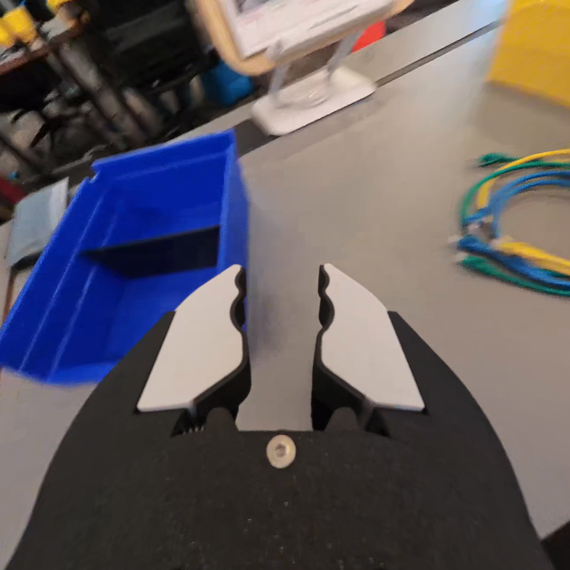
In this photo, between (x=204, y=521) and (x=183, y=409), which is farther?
(x=183, y=409)

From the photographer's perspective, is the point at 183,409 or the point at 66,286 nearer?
the point at 183,409

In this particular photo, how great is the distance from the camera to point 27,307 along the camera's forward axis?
0.793ft

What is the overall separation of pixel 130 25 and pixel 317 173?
1.585m

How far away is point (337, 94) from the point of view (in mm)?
494

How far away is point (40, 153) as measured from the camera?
224.5 cm

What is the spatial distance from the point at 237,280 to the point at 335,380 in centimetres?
6.4

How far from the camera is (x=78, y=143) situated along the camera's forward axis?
84.91 inches

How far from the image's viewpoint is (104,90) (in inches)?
87.26

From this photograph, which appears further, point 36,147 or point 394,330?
point 36,147

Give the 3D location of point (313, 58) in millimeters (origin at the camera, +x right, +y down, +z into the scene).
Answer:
(254, -2015, 2123)

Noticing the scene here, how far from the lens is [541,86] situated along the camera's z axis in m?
0.366

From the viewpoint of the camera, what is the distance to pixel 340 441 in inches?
1.98

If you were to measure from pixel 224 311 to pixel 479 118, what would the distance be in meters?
0.521

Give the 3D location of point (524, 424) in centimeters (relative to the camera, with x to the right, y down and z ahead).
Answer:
(19.6, 11.4, 19.6)

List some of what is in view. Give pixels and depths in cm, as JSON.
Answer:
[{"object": "open blue plastic bin", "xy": [129, 246], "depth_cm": 28.6}]

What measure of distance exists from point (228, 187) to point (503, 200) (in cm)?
32.0

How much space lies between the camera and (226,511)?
1.63 inches
